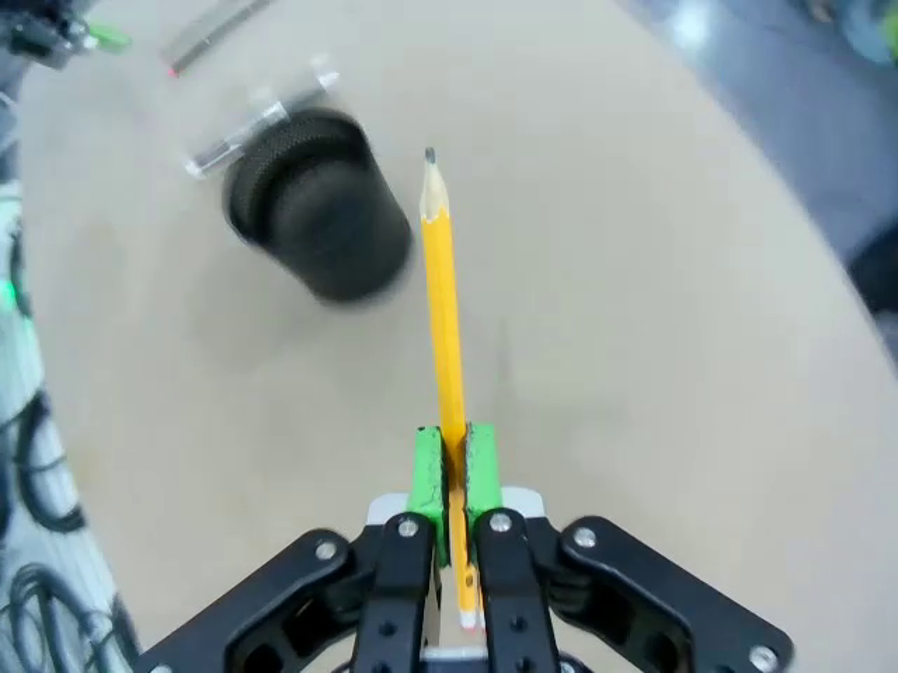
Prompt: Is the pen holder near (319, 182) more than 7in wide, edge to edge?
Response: No.

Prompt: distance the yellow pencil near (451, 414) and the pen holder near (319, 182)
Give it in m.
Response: 0.20m.

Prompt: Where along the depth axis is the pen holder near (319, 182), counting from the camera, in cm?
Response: 29cm.

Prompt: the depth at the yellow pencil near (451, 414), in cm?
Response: 14cm.

